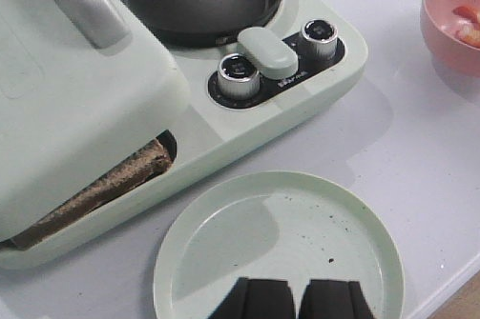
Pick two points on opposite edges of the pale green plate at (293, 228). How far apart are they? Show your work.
Physical span: about 18.2 cm
Edges: (157, 261), (396, 251)
Apparent span = sqrt((396 - 157)^2 + (261 - 251)^2) = 239 px
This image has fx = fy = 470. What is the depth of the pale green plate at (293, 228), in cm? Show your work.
Depth = focal length * physical span / apparent span = 470 * 18.2 / 239 = 35.8 cm
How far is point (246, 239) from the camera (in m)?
0.38
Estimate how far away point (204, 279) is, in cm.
35.6
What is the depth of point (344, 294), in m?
0.11
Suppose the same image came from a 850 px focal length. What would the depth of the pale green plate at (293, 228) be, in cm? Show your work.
Depth = focal length * physical span / apparent span = 850 * 18.2 / 239 = 64.7 cm
